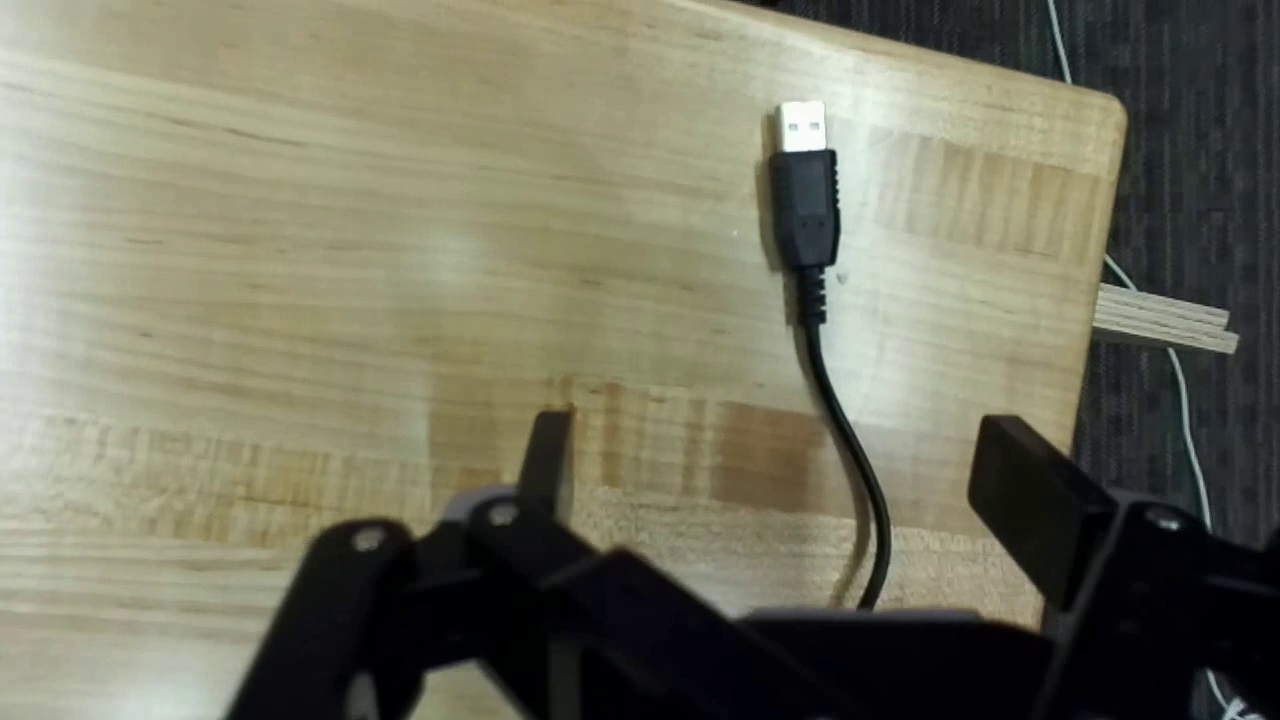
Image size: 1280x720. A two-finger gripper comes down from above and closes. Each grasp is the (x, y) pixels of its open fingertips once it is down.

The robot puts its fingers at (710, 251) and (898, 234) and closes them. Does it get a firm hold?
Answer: Yes

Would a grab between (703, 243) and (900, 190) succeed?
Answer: Yes

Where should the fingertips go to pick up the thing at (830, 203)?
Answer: [[711, 268], [902, 238]]

